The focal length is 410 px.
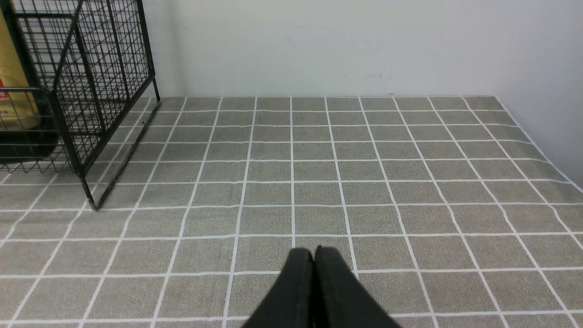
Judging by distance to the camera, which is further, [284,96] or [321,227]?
[284,96]

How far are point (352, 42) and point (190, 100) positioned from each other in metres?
0.237

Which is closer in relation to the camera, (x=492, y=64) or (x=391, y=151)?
(x=391, y=151)

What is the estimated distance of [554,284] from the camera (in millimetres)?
320

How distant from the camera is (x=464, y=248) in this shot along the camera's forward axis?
0.349 metres

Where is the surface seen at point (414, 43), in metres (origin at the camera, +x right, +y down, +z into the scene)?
(0.151, -0.168, 0.547)

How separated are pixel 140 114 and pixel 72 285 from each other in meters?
0.284

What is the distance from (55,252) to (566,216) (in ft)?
1.488

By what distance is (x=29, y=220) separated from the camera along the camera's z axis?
38.1 cm

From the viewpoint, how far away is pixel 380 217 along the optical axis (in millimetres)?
380

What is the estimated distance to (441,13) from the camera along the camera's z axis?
1.721 feet

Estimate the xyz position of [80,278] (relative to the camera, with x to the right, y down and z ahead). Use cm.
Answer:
(-17.2, 8.4, 32.6)

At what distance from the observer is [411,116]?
53.9 centimetres

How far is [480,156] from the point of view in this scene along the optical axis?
46.1cm

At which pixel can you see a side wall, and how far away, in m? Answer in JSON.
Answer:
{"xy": [546, 68], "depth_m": 0.561}

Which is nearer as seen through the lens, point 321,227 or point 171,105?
point 321,227

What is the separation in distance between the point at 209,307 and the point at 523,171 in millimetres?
345

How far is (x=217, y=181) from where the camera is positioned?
0.428 m

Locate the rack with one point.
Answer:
[91, 91]
